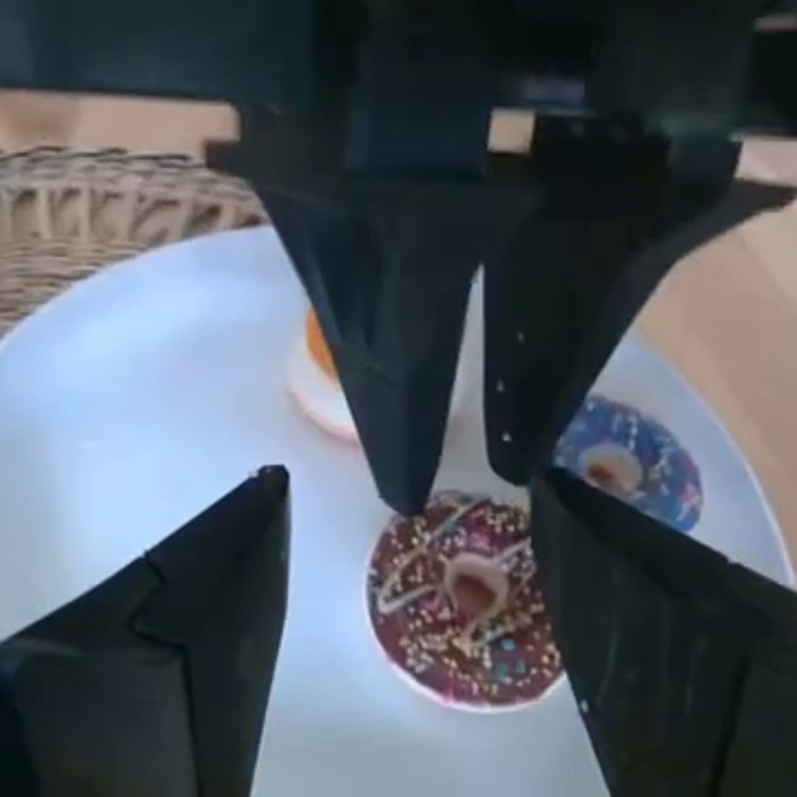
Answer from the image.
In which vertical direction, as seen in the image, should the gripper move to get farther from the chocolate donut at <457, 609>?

Up

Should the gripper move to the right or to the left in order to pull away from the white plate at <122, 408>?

Right

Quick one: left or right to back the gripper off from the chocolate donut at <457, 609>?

Left

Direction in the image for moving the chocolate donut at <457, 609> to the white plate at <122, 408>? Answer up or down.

Up

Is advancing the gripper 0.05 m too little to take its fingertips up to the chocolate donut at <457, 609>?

No

